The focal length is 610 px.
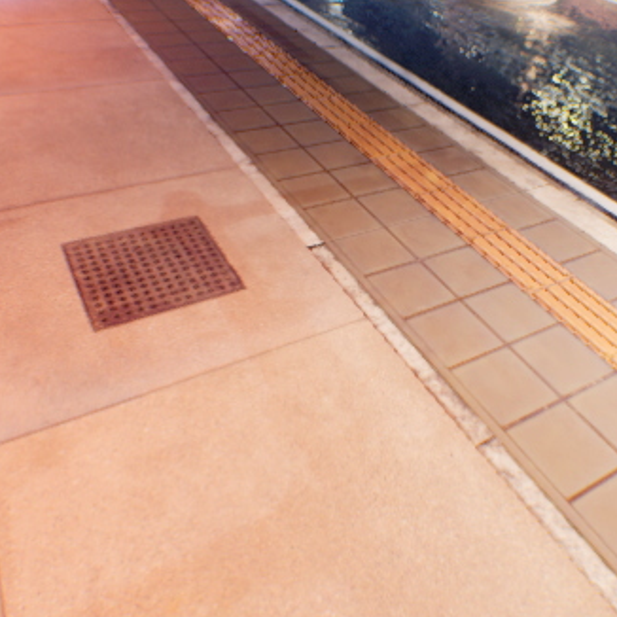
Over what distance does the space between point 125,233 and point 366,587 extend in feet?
6.90

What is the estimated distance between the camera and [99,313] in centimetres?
273

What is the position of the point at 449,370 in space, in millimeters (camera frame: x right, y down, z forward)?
(602, 254, 2497)

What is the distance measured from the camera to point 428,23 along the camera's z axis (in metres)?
7.07

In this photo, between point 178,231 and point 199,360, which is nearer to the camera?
point 199,360

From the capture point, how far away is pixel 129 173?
143 inches

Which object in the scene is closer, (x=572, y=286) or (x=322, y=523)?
(x=322, y=523)

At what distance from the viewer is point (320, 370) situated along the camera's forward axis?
8.19 ft

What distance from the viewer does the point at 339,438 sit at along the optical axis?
224 cm

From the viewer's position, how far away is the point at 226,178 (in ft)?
11.9

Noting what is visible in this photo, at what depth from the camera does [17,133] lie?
156 inches

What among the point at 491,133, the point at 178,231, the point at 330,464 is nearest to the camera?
the point at 330,464

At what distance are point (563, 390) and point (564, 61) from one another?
5290mm

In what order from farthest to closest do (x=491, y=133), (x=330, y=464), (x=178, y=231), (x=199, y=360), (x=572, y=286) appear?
(x=491, y=133)
(x=178, y=231)
(x=572, y=286)
(x=199, y=360)
(x=330, y=464)

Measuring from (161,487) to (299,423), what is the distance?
1.68 ft

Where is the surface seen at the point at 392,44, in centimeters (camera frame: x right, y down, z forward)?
(94, -288, 638)

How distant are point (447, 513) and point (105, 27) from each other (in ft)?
17.4

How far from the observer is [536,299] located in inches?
112

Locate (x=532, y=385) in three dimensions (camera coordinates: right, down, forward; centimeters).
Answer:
(94, 32, 244)

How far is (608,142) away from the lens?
4.74m

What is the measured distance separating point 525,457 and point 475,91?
4262 mm

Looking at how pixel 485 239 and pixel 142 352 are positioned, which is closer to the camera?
pixel 142 352

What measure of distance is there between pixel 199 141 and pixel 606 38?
5.92 m
